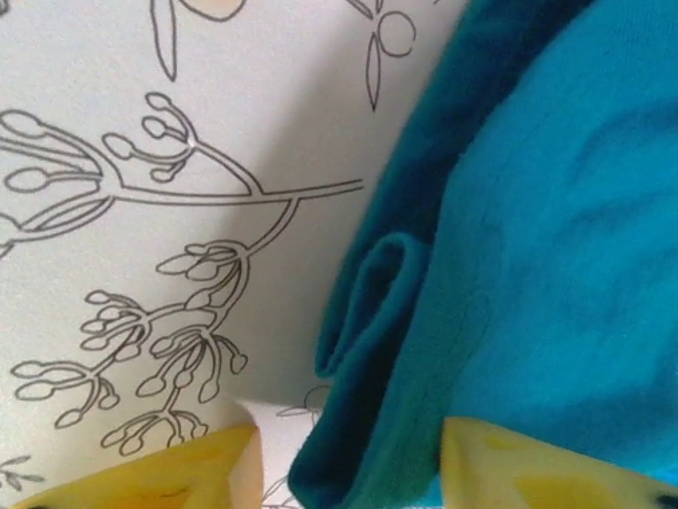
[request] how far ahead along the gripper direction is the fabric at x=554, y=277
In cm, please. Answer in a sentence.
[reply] The axial distance from the jaws to the fabric is 2.3 cm.
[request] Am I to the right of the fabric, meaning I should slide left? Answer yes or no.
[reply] No.
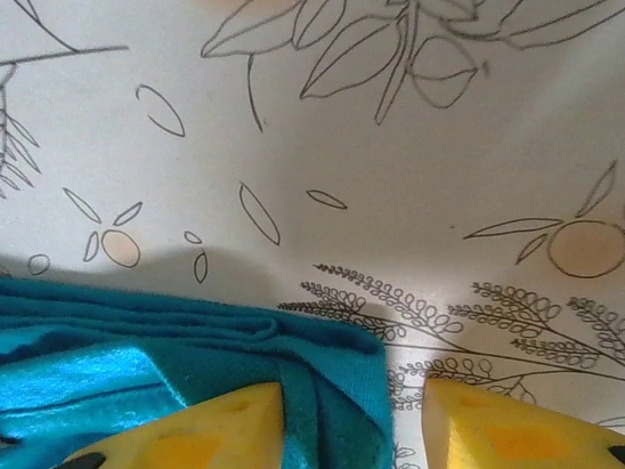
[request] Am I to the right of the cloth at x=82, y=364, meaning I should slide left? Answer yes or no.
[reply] Yes.
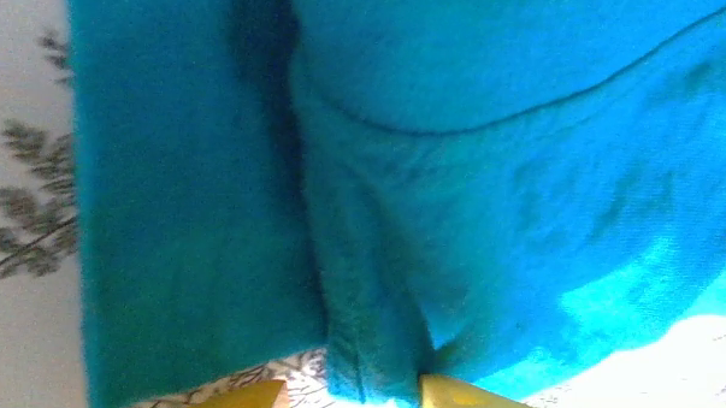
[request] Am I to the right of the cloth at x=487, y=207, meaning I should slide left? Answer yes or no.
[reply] No.
